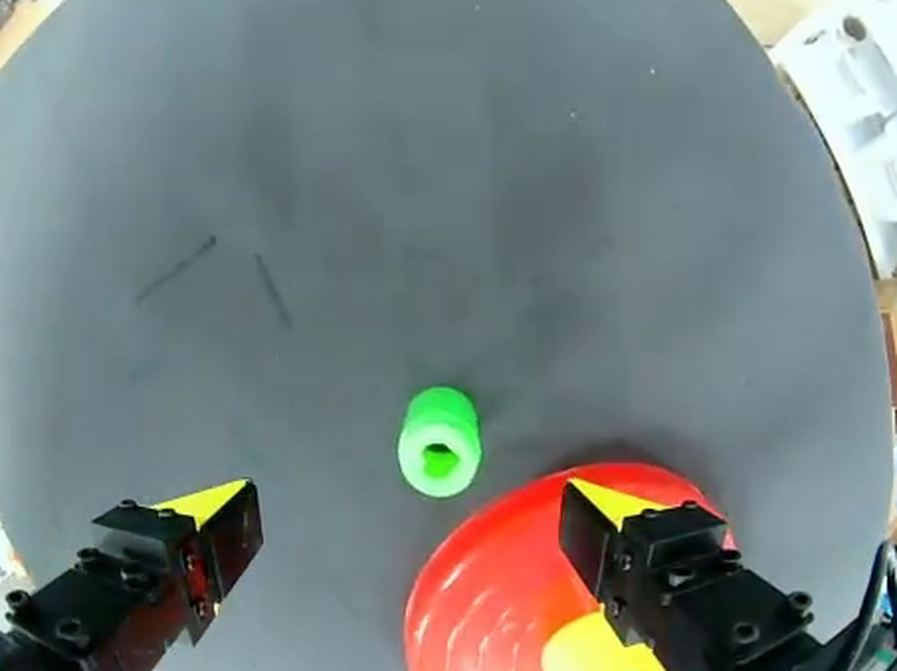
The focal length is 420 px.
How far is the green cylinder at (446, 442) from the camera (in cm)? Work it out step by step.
True size ≈ 2.3 cm
Endpoints: (398, 442), (480, 442)
Size in the image = 480 - 398 = 82 px
Distance from the camera = focal length × true size / size in the image = 420 × 2.3 / 82 = 11.8 cm
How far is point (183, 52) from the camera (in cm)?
17.0
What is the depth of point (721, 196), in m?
0.158
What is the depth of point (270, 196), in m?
0.170
